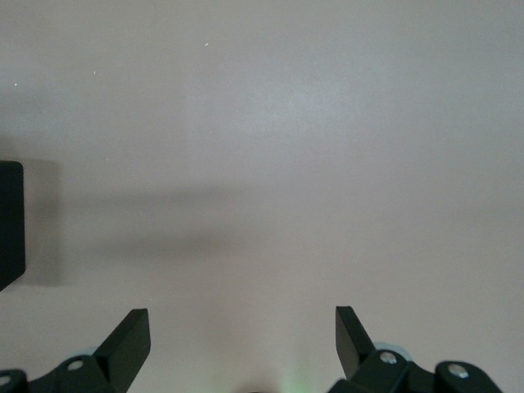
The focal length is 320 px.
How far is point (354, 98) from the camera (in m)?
0.593
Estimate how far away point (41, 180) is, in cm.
59.0
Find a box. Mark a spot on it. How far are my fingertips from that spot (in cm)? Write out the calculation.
Where the fingertips would meet: pixel (243, 313), depth ≈ 16.4 cm
Box: pixel (10, 221), depth ≈ 55.3 cm
Ahead = object depth - fingertip depth = 55.3 - 16.4 = 38.9 cm
Right of the fingertips ≈ -43.6 cm
Down from the fingertips ≈ -1.8 cm
Distance = sqrt(ahead^2 + right^2 + down^2) = sqrt(38.9^2 + (-43.6)^2 + (-1.8)^2) = 58.5 cm
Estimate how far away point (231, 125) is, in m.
0.591
